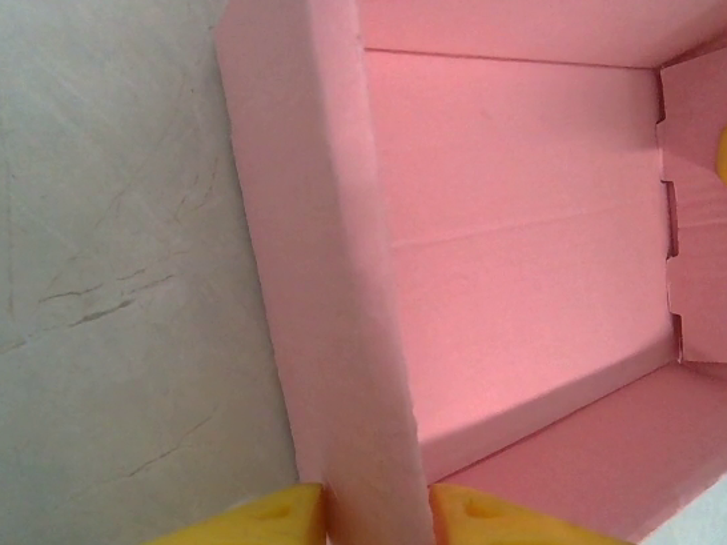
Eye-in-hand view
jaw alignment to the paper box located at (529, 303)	4 cm to the right, then 1 cm up
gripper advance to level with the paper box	6 cm
